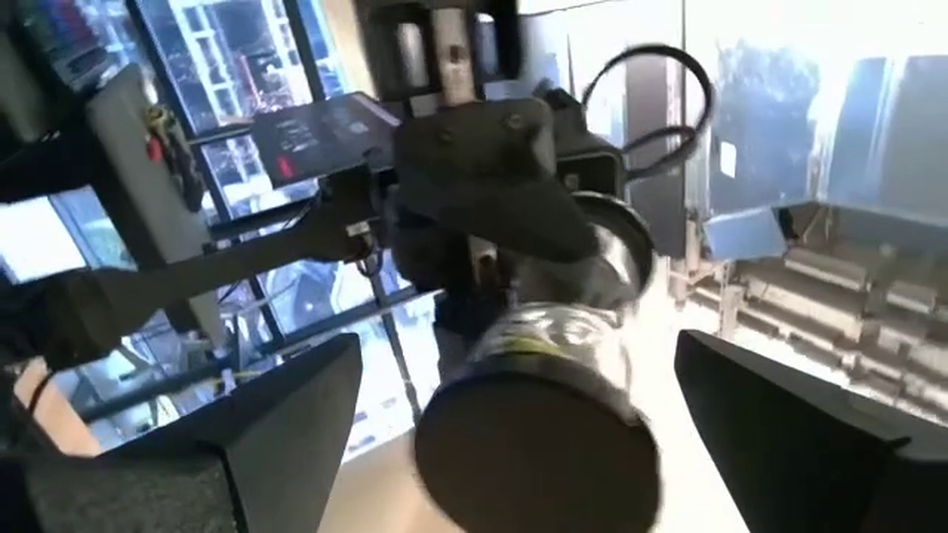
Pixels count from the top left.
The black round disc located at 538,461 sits 0.030 m from the gripper's fingertips.
